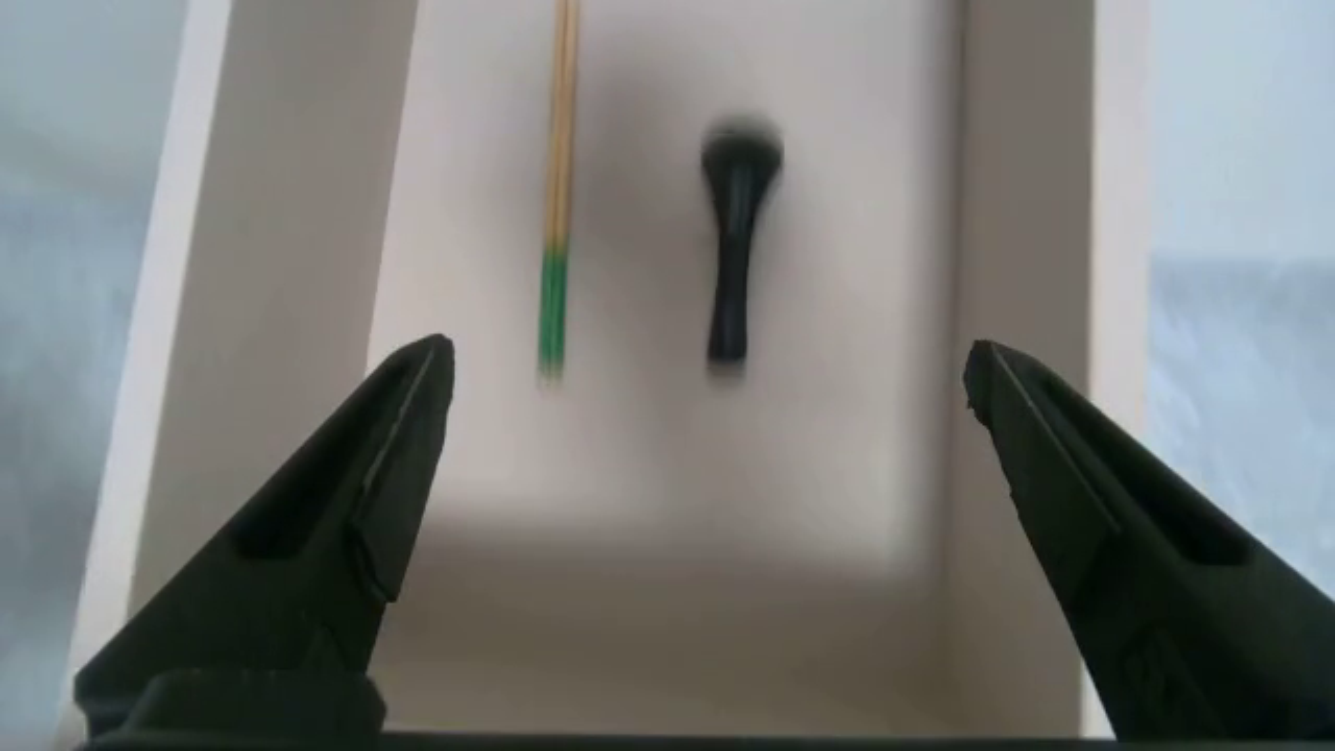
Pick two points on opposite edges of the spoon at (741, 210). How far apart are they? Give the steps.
Real size: about 14.3 cm
Endpoints: (741, 124), (741, 361)
Size in the image = 361 - 124 = 237 px
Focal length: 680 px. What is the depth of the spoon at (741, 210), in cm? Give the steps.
Distance = focal length * real size / size in the image = 680 * 14.3 / 237 = 41.0 cm
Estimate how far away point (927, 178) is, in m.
0.40
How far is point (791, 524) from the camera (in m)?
0.38
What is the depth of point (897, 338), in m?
0.39
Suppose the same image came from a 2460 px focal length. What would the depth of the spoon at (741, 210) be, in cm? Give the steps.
Distance = focal length * real size / size in the image = 2460 * 14.3 / 237 = 148.4 cm
